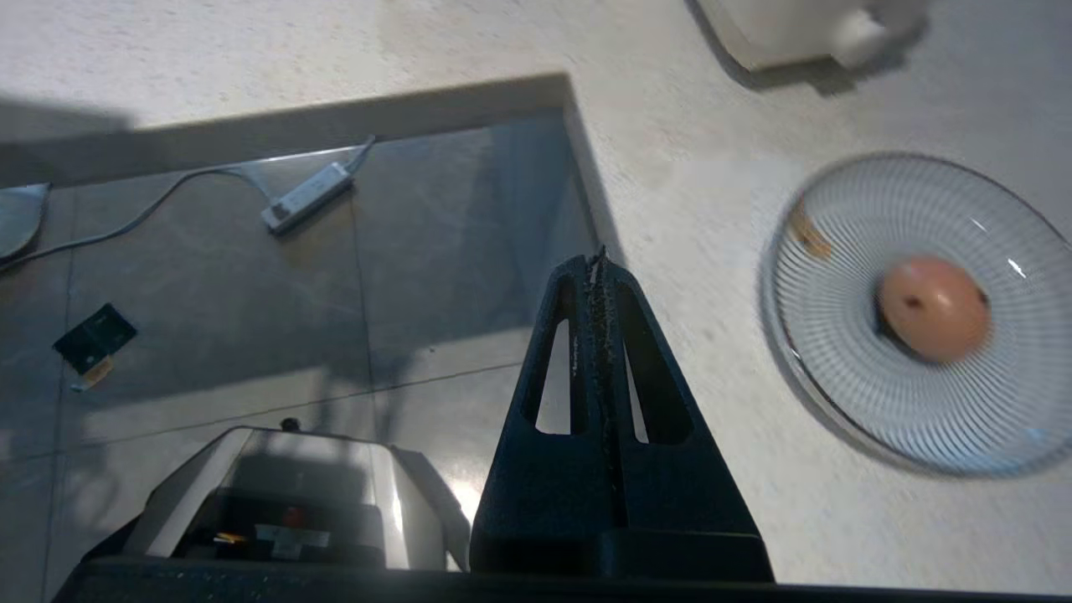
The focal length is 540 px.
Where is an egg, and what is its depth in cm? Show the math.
Position in the image: (932, 307)
Endpoints: (898, 263), (972, 352)
Apparent size = √((972 - 898)² + (352 - 263)²) = 116 px
True size ≈ 5.7 cm
Distance from the camera = focal length × true size / apparent size = 540 × 5.7 / 116 = 26.5 cm
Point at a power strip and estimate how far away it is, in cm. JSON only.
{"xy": [306, 194], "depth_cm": 125.6}
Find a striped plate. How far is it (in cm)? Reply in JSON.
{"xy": [847, 352], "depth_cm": 29.9}
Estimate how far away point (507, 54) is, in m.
0.369
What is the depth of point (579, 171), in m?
0.384
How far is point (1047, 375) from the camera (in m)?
0.300
